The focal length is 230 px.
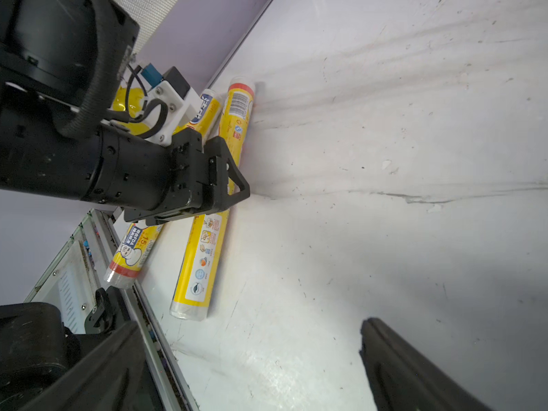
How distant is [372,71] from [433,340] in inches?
10.29

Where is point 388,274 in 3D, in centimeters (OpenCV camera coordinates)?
(9.2, 5.3, 20.2)

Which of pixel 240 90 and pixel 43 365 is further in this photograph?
pixel 240 90

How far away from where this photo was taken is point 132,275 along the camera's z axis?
30.5 centimetres

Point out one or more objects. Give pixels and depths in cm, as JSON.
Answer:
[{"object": "yellow roll", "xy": [206, 249], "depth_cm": 25.0}]

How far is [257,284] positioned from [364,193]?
0.138 m

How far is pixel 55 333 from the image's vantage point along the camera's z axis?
0.638 ft

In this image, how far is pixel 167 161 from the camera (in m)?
0.193

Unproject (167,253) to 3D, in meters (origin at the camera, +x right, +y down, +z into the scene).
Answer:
(-0.152, 0.063, 0.314)

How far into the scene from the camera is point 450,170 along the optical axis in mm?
213

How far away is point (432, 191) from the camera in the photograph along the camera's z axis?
0.694 ft

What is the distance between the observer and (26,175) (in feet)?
0.386

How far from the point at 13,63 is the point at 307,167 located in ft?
0.791

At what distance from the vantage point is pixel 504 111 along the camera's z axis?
0.701ft

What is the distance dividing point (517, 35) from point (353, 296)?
0.267 metres

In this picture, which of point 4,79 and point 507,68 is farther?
point 507,68

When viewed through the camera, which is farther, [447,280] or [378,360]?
[447,280]

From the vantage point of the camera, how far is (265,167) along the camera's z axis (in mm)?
299
